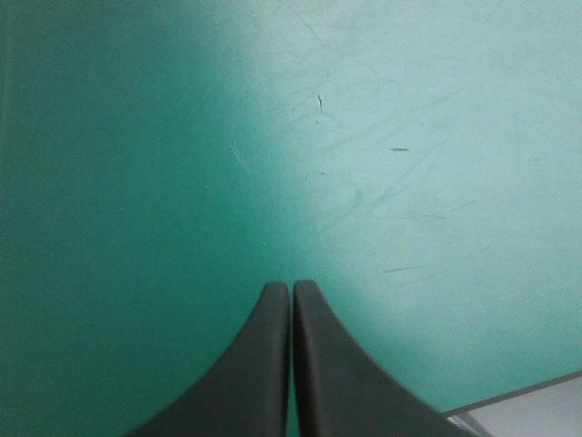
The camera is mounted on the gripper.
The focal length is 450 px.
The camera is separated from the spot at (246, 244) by 22 cm.
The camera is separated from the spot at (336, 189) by 22 cm.
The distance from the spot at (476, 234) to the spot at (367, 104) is 8 cm.
